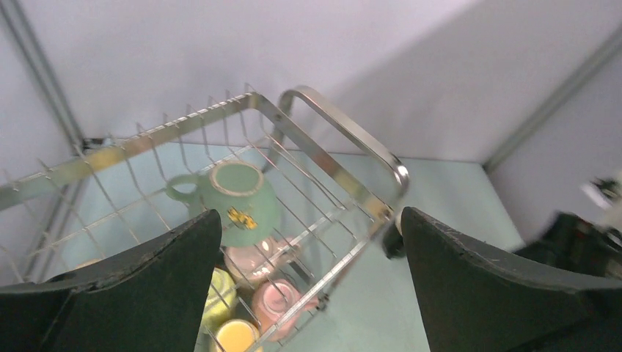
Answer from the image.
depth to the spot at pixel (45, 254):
60.9 cm
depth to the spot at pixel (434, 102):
81.5 cm
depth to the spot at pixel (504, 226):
89.7 cm
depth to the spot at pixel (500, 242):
85.6 cm
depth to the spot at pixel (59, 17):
55.0 cm
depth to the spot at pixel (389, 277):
71.6 cm
